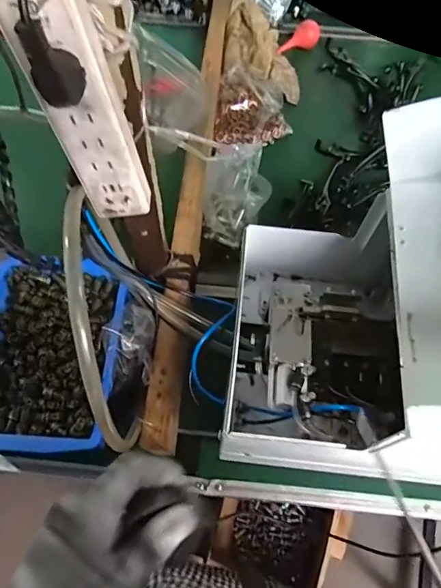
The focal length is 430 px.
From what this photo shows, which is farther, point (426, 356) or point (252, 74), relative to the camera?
point (252, 74)

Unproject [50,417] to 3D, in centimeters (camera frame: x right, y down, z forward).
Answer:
(-20.0, 14.4, 50.7)

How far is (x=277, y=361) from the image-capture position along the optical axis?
423 mm

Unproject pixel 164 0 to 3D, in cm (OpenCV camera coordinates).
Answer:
(-12.3, -64.4, 94.8)

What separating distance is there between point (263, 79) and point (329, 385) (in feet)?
2.103

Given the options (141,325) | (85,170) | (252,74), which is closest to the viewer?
(85,170)

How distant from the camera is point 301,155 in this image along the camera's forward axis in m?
0.775

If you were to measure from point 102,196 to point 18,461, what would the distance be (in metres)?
0.365

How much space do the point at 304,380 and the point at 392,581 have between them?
101.9 centimetres

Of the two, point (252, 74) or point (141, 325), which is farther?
point (252, 74)

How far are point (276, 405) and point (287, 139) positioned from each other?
551mm

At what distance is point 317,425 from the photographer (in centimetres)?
42.5

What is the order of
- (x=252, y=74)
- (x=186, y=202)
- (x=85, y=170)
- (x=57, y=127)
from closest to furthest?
(x=57, y=127), (x=85, y=170), (x=186, y=202), (x=252, y=74)

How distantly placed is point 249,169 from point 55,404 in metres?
0.382

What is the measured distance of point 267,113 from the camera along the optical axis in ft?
2.562

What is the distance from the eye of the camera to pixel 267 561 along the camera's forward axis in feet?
2.866

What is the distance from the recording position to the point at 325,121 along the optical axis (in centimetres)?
81.3

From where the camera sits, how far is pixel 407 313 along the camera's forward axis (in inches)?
13.52

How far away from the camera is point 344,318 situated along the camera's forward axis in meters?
0.428

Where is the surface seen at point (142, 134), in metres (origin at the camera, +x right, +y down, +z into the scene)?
(-0.067, -0.137, 0.371)

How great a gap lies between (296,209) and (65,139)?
0.447 meters

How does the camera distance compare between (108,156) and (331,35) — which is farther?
(331,35)

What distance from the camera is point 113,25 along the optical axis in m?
0.282
